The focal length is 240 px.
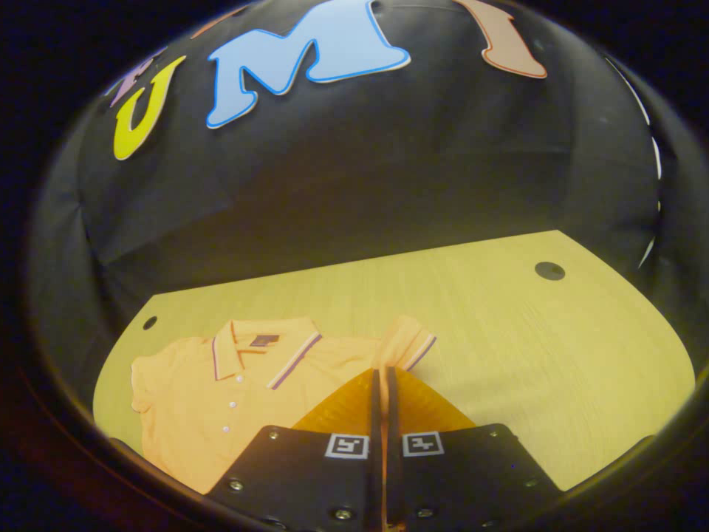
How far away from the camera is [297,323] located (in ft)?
1.050

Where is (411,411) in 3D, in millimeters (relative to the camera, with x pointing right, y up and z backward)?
(23, -73, -84)

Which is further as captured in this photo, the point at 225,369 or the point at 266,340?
the point at 266,340

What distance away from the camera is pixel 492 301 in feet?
0.863

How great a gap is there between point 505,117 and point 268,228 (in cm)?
46.7

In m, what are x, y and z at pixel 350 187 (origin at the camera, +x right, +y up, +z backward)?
(-0.009, 0.140, -0.354)

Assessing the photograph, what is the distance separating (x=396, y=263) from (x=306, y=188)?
0.210 meters

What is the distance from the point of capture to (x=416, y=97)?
10.07 inches

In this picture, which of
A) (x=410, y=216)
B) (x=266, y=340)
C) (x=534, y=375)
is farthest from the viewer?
(x=410, y=216)

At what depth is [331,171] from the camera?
338 millimetres

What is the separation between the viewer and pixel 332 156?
0.322 metres

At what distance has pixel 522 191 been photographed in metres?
0.338

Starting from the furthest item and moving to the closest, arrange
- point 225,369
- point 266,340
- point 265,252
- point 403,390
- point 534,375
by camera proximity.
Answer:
point 265,252
point 266,340
point 225,369
point 534,375
point 403,390

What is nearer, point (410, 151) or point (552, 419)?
point (552, 419)

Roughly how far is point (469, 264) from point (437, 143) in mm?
227

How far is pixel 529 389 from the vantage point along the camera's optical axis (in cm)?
14.4

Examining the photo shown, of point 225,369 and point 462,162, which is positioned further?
point 462,162

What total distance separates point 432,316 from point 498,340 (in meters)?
0.089

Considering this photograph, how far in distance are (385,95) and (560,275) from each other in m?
0.405

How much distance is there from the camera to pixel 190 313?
1.289ft

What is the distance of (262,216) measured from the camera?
385 millimetres

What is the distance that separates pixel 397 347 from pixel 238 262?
401 mm

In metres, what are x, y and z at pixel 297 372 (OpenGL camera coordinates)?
(-0.070, -0.138, -0.244)
